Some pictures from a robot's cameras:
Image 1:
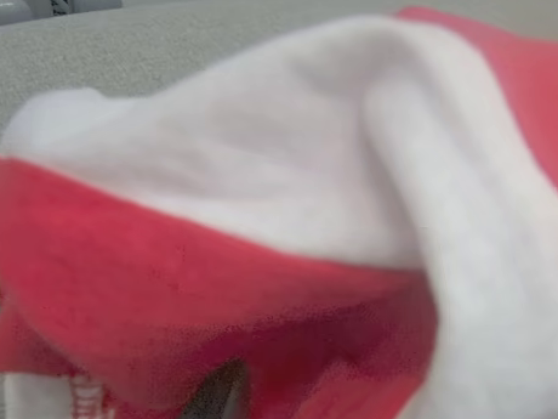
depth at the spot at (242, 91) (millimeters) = 84
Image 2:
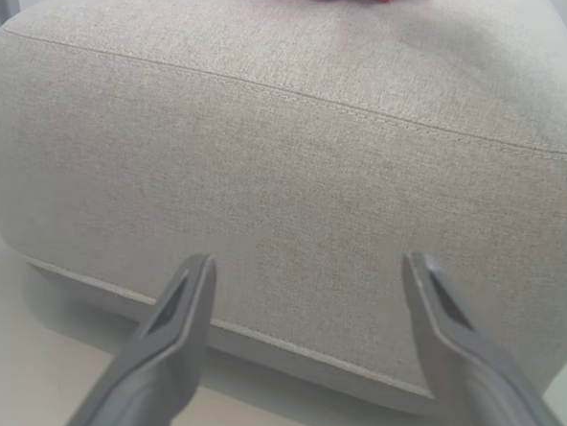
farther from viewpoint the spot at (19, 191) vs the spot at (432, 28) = spot at (19, 191)
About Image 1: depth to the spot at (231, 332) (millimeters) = 88
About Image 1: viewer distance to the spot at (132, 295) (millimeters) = 86
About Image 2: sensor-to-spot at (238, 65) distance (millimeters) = 319
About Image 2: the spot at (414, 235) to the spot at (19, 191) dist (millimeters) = 330
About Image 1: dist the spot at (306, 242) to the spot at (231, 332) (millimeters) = 19
